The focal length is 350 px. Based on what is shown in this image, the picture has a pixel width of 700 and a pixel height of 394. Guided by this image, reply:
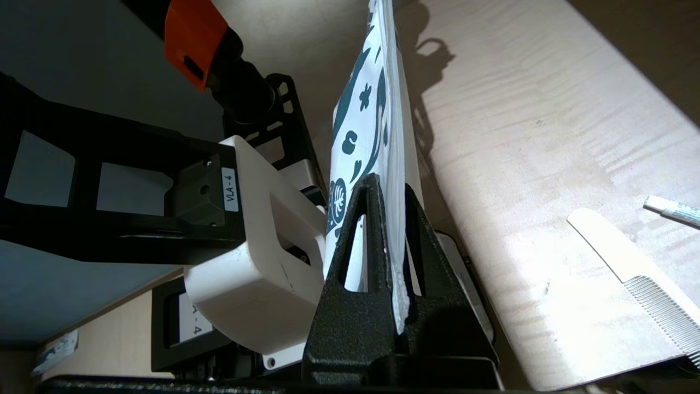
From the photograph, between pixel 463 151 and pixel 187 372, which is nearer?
pixel 463 151

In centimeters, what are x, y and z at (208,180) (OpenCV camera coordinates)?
(-10.8, -1.2, 26.8)

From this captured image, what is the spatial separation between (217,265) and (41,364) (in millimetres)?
1997

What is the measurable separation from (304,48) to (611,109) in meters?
1.51

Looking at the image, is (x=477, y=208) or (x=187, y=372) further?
(x=187, y=372)

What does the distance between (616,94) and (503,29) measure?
14.3cm

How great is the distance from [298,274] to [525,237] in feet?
0.67

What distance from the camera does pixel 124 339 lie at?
1436 mm

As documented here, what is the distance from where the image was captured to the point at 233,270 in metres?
0.25

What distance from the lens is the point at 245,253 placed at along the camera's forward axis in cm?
25.0

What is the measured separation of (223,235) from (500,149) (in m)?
0.27

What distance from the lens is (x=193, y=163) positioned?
284 millimetres

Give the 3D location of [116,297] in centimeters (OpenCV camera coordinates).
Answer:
(-99.8, 43.0, 149.4)

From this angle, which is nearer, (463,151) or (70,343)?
(463,151)

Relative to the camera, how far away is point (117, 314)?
1.51 m

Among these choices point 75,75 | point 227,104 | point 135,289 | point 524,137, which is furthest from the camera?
point 135,289

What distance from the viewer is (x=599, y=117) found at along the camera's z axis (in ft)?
1.07

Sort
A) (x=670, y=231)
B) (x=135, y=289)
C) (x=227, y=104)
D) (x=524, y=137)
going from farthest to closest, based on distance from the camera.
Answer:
(x=135, y=289)
(x=227, y=104)
(x=524, y=137)
(x=670, y=231)

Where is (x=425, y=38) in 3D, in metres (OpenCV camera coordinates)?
(0.094, -0.200, 0.446)

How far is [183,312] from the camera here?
0.49m

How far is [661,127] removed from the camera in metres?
0.30

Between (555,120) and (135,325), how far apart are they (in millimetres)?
1659

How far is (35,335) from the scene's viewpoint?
1.55 meters
